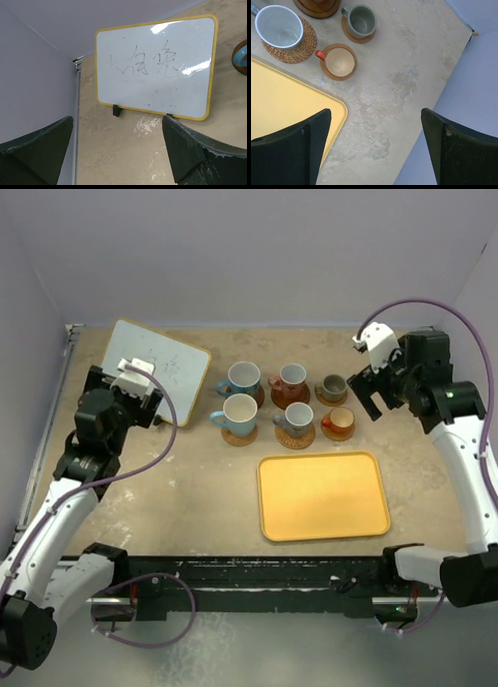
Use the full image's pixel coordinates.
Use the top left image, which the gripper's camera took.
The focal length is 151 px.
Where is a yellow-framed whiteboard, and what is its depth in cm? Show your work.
Location: (154, 65)
Endpoints: (95, 61), (214, 68)
Size in pixels = sqrt((214 - 95)^2 + (68 - 61)^2) = 119 px
True size ≈ 29.6 cm
Depth = focal length * true size / size in pixels = 151 * 29.6 / 119 = 37.6 cm
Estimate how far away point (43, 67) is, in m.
0.497
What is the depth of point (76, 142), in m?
0.482
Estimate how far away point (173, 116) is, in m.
0.344
